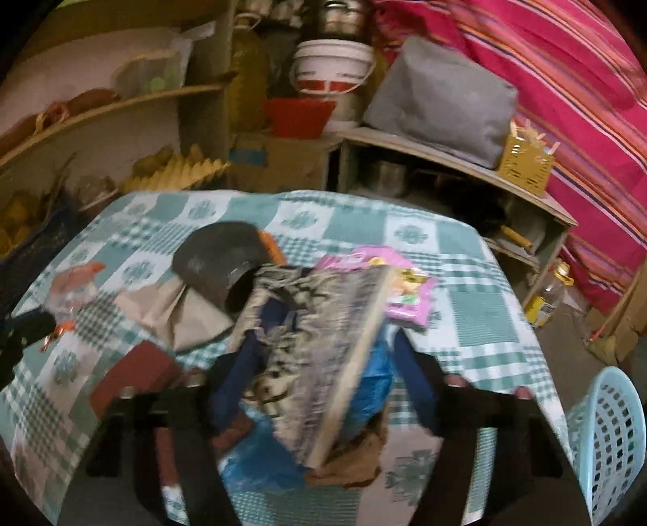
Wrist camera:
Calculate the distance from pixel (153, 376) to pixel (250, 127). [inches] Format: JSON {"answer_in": 34.5}
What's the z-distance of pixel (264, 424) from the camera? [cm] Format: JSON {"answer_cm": 13.4}
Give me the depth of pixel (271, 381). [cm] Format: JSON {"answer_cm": 9.7}
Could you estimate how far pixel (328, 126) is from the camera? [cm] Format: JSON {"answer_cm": 78.6}
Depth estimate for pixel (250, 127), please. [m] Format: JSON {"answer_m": 0.775}
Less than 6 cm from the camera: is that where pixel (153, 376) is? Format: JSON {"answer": false}
